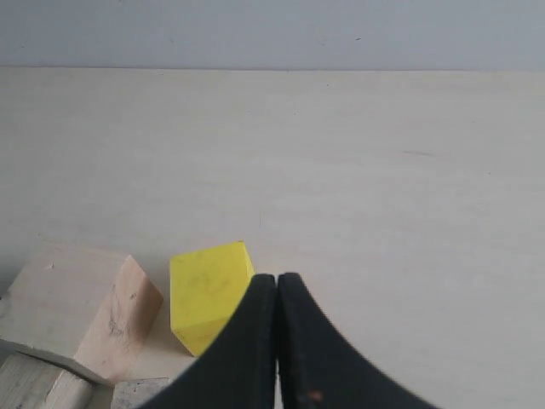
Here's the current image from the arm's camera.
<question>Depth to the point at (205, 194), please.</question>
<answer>~447 millimeters</answer>
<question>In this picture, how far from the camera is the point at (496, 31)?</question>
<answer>~464 millimeters</answer>
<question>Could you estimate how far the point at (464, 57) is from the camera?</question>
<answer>~496 millimeters</answer>
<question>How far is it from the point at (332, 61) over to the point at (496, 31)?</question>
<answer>~185 millimeters</answer>
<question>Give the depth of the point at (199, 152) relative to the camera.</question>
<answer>~491 millimeters</answer>
